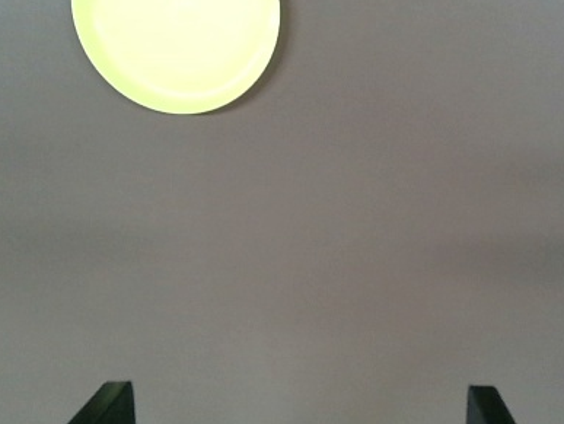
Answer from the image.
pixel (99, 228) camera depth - 61 cm
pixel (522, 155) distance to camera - 53 cm
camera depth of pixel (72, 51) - 55 cm
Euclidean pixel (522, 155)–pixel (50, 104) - 46 cm
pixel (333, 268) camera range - 60 cm
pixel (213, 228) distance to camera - 59 cm
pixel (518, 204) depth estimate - 55 cm
